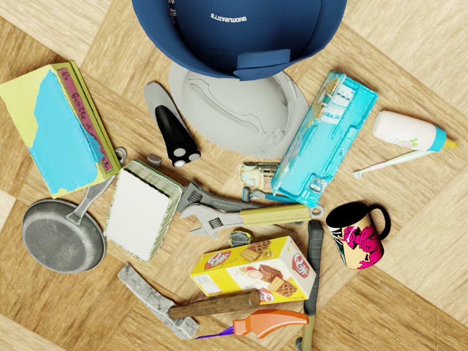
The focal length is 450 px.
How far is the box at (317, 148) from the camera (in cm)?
73.1
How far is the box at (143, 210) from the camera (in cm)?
86.0
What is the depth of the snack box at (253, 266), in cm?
87.3
